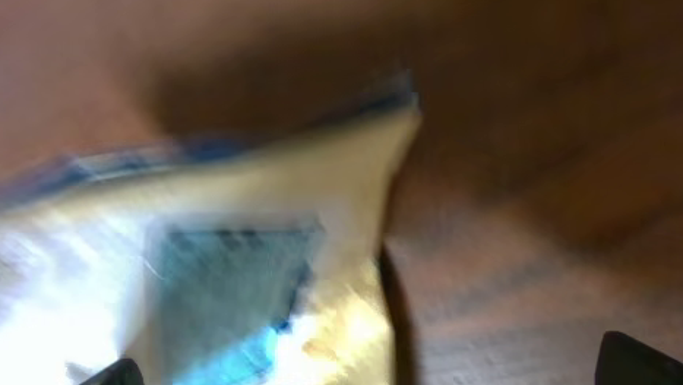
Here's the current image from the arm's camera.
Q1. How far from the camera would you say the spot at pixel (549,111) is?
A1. 131 millimetres

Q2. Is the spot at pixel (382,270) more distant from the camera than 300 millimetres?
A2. no

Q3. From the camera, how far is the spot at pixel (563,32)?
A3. 129 millimetres

